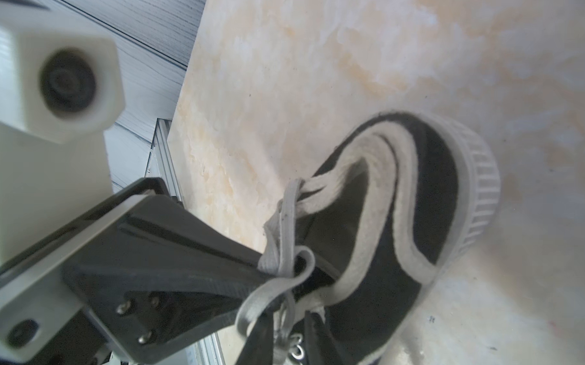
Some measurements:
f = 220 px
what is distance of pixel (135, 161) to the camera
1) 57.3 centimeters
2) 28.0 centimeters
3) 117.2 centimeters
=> 1
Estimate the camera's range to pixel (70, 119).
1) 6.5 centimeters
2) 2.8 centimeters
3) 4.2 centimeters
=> 1
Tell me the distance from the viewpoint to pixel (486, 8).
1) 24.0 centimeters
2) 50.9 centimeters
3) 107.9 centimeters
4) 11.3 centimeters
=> 4
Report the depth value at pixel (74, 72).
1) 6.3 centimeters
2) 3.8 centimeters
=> 1
